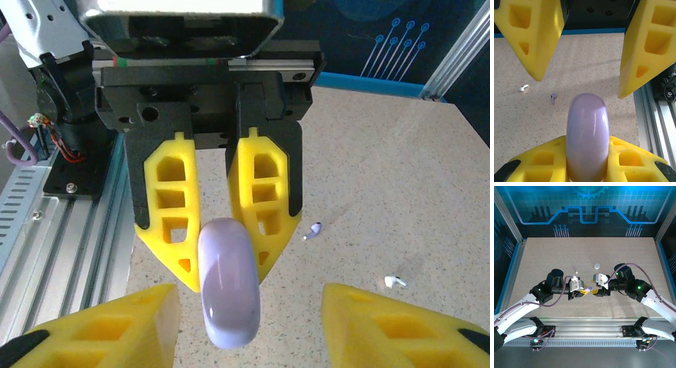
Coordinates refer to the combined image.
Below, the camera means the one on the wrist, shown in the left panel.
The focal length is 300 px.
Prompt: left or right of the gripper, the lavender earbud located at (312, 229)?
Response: right

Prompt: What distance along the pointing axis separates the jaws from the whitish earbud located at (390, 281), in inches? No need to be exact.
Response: around 9 inches

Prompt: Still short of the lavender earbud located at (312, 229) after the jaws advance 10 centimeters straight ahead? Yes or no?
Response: yes

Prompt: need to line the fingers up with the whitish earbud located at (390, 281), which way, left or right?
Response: right

